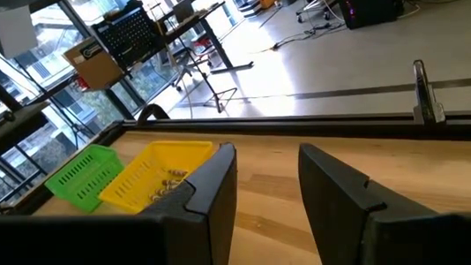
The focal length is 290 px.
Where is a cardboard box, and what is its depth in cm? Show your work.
Position in the image: (94, 65)
Edge pixels: (80, 75), (108, 53)
Size in the image = √((108 − 80)² + (75 − 53)²) = 36 px
True size ≈ 26.9 cm
Depth = focal length × true size / size in the image = 290 × 26.9 / 36 = 216.7 cm
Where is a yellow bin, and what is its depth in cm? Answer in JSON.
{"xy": [165, 155], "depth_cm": 45.1}
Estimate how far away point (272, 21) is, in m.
4.607
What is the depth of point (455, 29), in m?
2.006
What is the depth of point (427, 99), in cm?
26.8
